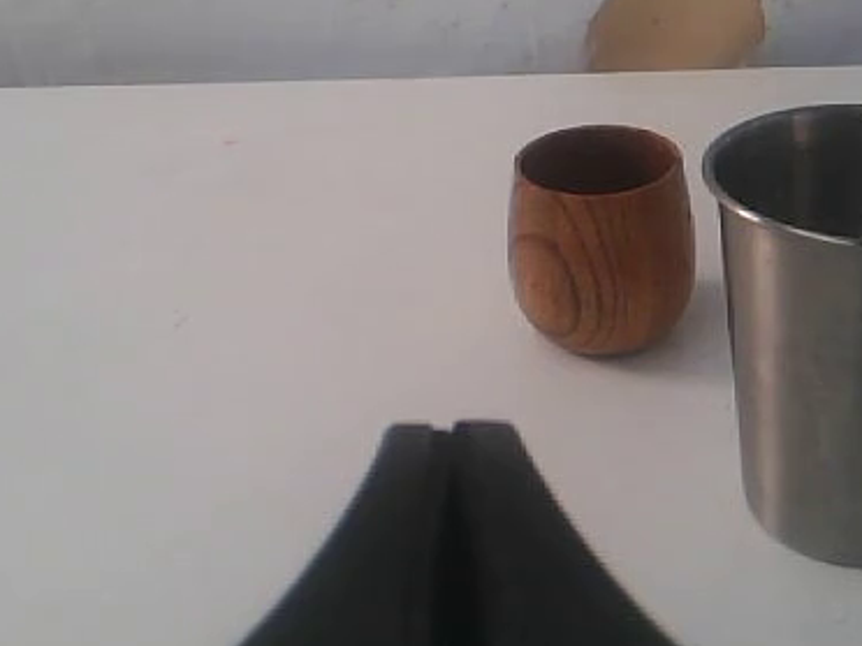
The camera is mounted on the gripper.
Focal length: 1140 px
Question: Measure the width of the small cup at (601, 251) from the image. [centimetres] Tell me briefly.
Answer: Just about 6.7 centimetres.

